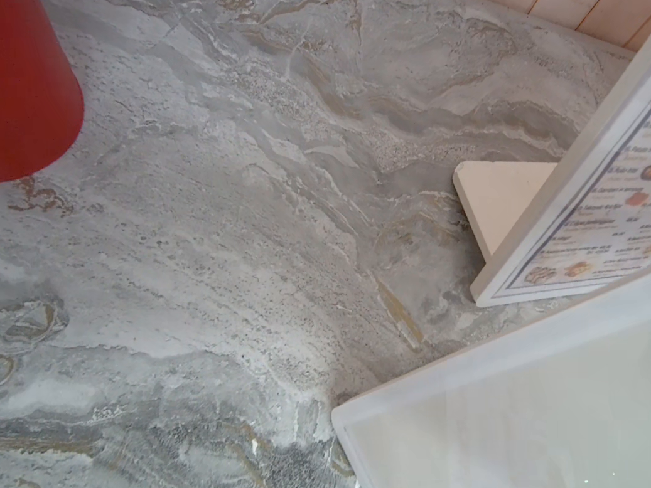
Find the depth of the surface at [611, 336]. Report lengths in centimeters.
11.1 centimeters

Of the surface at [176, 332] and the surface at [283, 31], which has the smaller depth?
The surface at [176, 332]

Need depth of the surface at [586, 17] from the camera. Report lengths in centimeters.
42.4 centimeters

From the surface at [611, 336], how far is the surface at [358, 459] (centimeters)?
15.2 centimeters

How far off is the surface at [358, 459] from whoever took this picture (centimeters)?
21.9 centimeters

